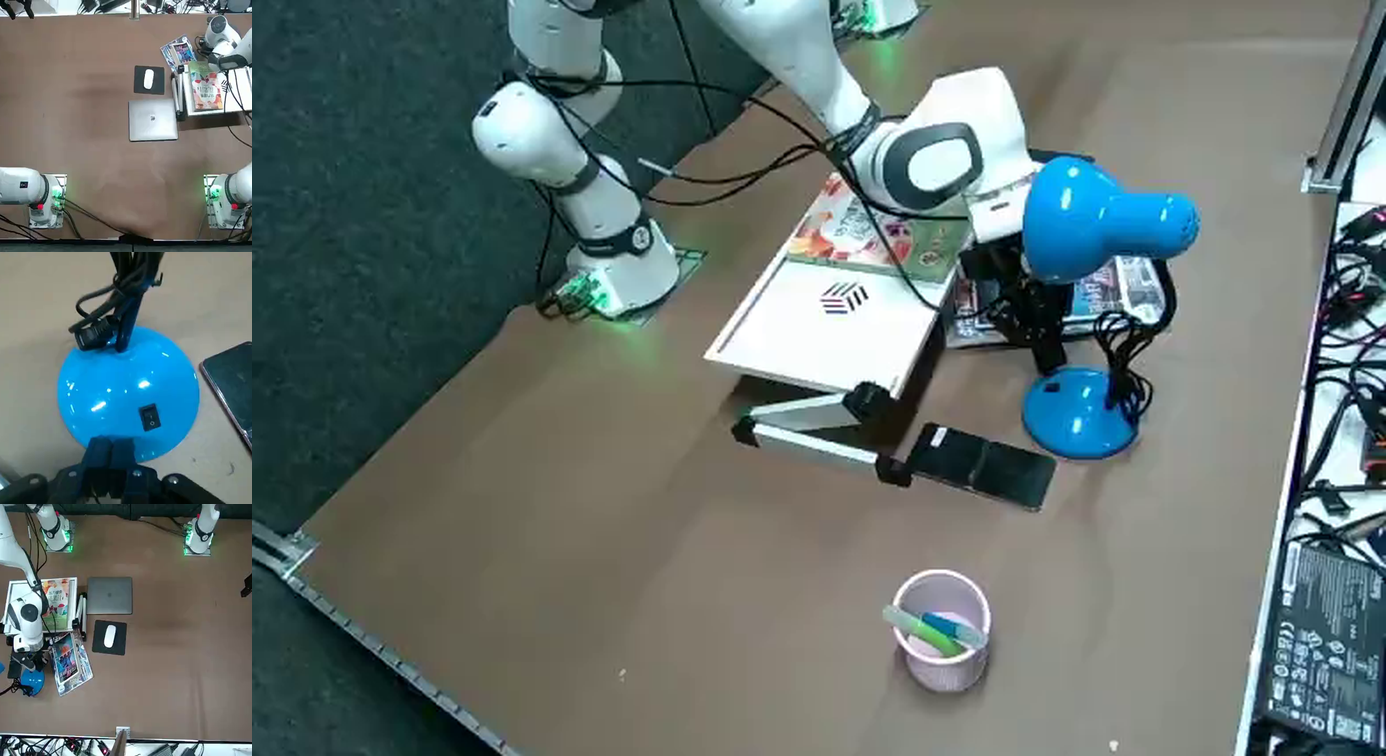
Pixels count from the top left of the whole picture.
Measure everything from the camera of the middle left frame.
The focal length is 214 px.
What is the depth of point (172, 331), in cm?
24.6
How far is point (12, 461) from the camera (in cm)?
18.4
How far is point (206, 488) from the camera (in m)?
0.194
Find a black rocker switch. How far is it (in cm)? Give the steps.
Position in the image: (150, 415)
Edge pixels: (146, 405), (152, 429)
Size in pixels = sqrt((152 - 146)^2 + (429 - 405)^2) = 25 px
Physical size: about 2.1 cm
Distance from the camera = focal length * physical size / size in pixels = 214 * 2.1 / 25 = 18.0 cm
